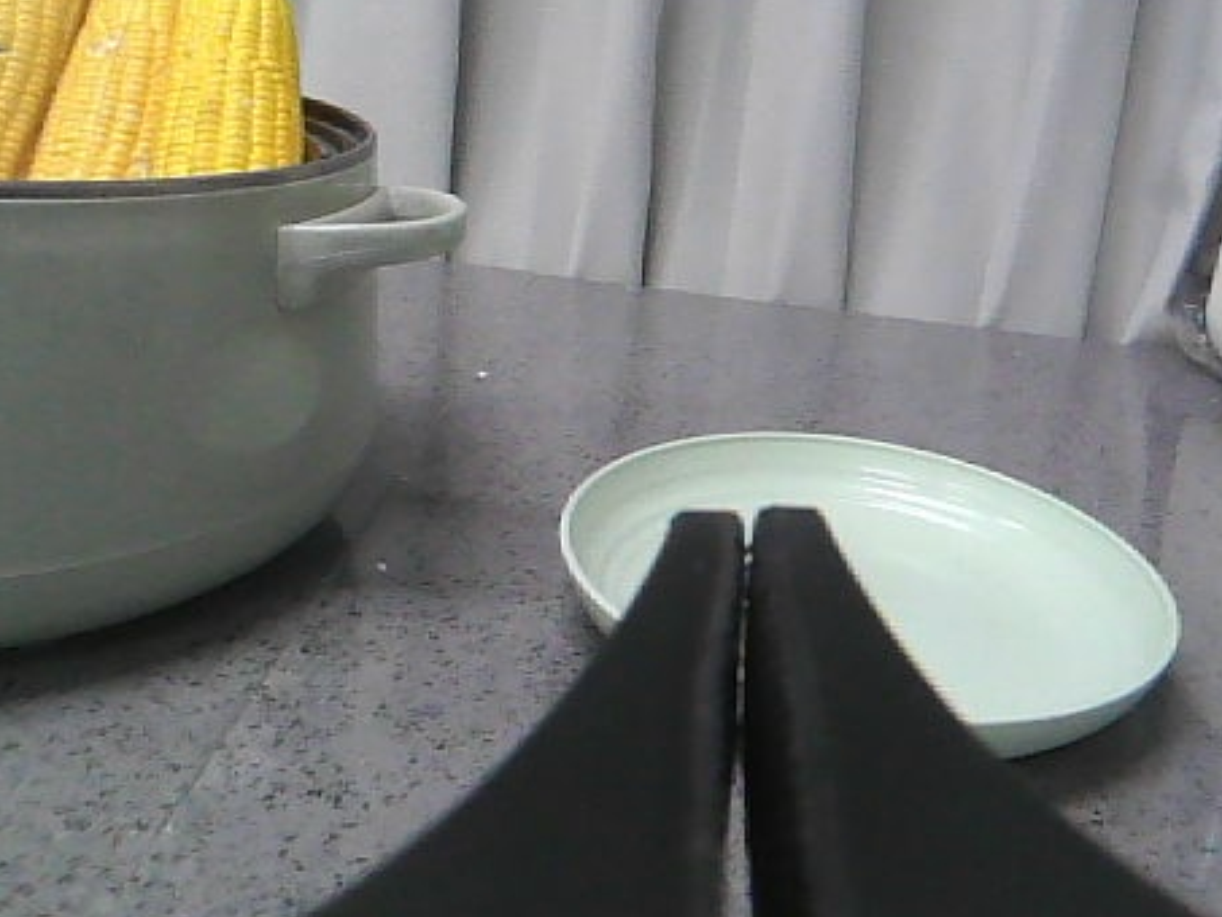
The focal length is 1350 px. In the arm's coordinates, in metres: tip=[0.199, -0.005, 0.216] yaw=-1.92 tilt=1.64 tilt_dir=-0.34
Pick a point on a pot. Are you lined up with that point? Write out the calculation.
Pot: pixel (133, 362)
Spot straight below the gripper: below the picture
Error right in the picture ≈ -0.147 m
Error up in the picture ≈ 0.217 m
Picture right, in the arm's axes = (cos(yaw), sin(yaw)) = (cos(-1.92), sin(-1.92)) = (-0.342, -0.940)
Picture up, in the arm's axes = (-sin(yaw), cos(yaw)) = (0.940, -0.342)
Move = error right × picture right + error up × picture up = -0.147 × (-0.342, -0.940) + 0.217 × (0.940, -0.342) = (0.254, 0.064) m
Target = tip + move = (0.199, -0.005) + (0.254, 0.064) = (0.453, 0.059) m
Length of the move = √(0.254² + 0.064²) = 0.262 m
Lined up (within 0.02 m)? 0.262 ≥ 0.02, so no
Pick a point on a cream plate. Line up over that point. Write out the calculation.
Cream plate: pixel (1037, 624)
Spot straight below the gripper: below the picture
Error right in the picture ≈ 0.113 m
Error up in the picture ≈ 0.278 m
Picture right, in the arm's axes = (cos(yaw), sin(yaw)) = (cos(-1.92), sin(-1.92)) = (-0.342, -0.940)
Picture up, in the arm's axes = (-sin(yaw), cos(yaw)) = (0.940, -0.342)
Move = error right × picture right + error up × picture up = 0.113 × (-0.342, -0.940) + 0.278 × (0.940, -0.342) = (0.223, -0.201) m
Target = tip + move = (0.199, -0.005) + (0.223, -0.201) = (0.422, -0.206) m
Length of the move = √(0.223² + (-0.201)²) = 0.300 m
Lined up before moving (within 0.02 m)? 0.300 ≥ 0.02, so no
